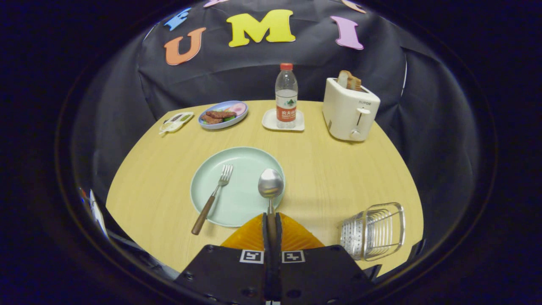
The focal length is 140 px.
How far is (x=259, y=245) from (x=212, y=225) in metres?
0.200

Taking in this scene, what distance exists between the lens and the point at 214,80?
61.5 cm

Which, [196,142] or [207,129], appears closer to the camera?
[196,142]

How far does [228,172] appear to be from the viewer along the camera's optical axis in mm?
307

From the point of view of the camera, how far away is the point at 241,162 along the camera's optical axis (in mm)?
330

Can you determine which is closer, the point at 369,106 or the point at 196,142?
the point at 369,106

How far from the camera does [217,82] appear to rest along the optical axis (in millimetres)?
625

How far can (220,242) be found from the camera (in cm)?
19.0

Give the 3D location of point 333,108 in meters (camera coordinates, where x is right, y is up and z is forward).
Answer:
(0.169, 0.158, 0.351)

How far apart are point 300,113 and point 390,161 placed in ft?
1.250

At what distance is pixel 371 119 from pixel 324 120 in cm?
19.3

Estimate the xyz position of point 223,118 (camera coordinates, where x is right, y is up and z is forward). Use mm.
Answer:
(-196, 159, 474)

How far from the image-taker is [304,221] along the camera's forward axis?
0.222m

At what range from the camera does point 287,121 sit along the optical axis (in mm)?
406

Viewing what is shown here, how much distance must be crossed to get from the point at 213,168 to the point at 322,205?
0.267 meters

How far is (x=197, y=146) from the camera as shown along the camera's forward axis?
39.7cm

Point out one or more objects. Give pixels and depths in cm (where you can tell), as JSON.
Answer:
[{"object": "fork", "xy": [213, 198], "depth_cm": 23.2}, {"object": "spoon", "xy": [270, 185]}, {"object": "wire cutlery holder", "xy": [374, 230]}, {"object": "water bottle", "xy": [286, 95]}, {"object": "pale green plate", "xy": [250, 159], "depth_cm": 33.5}, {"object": "white toaster", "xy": [349, 110], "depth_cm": 29.5}]

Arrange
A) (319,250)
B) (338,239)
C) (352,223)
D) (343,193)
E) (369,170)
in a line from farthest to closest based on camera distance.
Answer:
(369,170), (343,193), (338,239), (352,223), (319,250)
